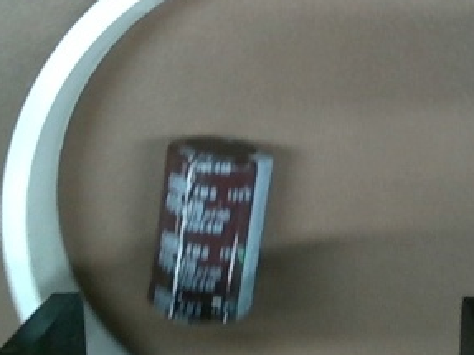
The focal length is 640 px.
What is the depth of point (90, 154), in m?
0.194
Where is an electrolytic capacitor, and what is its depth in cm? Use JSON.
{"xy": [212, 227], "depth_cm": 17.1}
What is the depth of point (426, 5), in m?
0.194
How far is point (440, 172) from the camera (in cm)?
20.1
